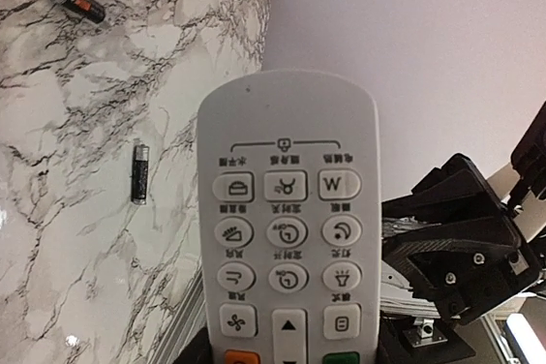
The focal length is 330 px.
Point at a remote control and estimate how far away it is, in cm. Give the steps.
Position in the image: (288, 186)
Opposite edges: (200, 236), (380, 233)
Span in pixels = √((380 − 200)² + (236 − 233)²) = 180 px
True span ≈ 4.4 cm
Distance = focal length × true span / span in pixels = 330 × 4.4 / 180 = 8.1 cm
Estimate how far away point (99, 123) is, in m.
0.16
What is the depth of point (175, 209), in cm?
31.2
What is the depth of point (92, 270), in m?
0.17
